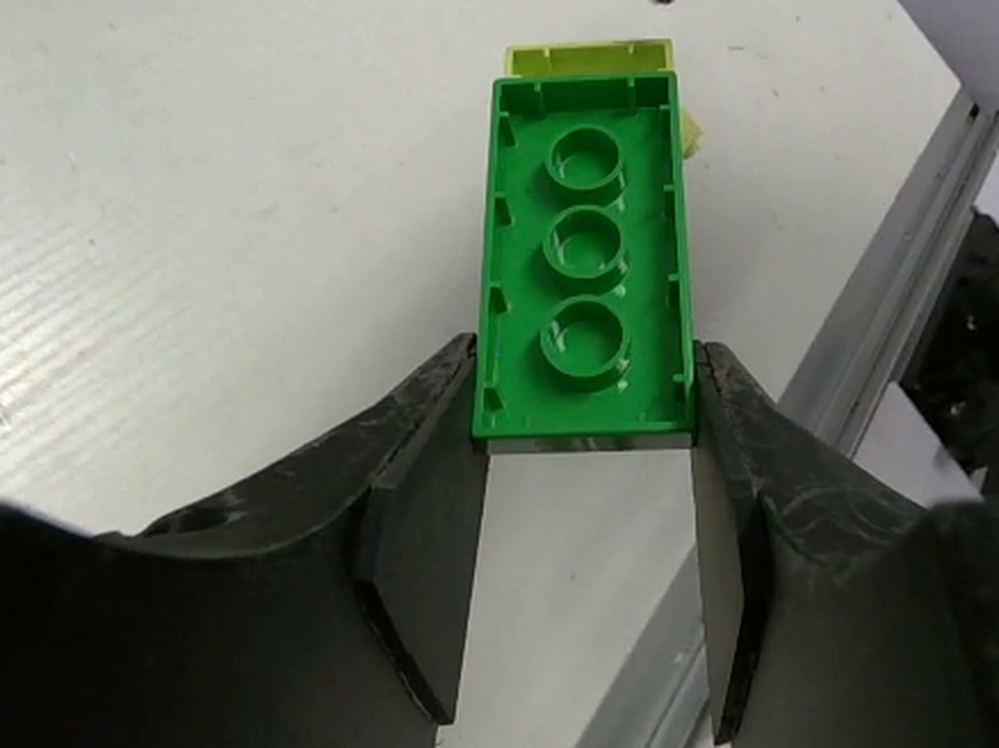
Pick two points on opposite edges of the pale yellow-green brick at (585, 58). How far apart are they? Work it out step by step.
Real size ≈ 3.1 cm
Edges: (507, 62), (671, 55)
Size in the image = sqrt((671 - 507)^2 + (62 - 55)^2) = 164 px
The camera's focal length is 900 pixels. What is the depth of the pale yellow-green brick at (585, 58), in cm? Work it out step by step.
Distance = focal length * real size / size in the image = 900 * 3.1 / 164 = 17.0 cm
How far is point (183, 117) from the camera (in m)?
0.312
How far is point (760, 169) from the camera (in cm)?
50.8
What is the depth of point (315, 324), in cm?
31.1
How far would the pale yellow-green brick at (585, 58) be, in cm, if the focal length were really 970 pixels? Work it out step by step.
Distance = focal length * real size / size in the image = 970 * 3.1 / 164 = 18.3 cm
